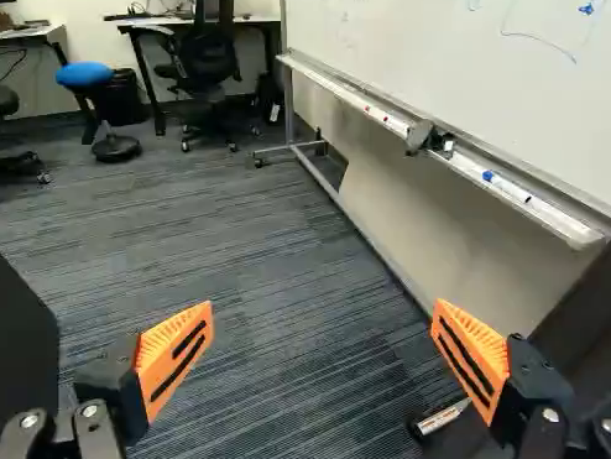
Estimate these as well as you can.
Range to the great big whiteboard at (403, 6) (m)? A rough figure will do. ~0.86 metres
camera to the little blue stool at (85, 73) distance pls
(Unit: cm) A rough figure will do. ~186 centimetres
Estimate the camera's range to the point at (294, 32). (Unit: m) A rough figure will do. ~1.62 metres
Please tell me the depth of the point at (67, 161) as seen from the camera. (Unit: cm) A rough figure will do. ~226 centimetres
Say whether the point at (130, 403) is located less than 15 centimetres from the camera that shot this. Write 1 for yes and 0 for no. 1
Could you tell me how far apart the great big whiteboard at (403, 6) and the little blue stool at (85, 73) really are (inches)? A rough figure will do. ~76 inches
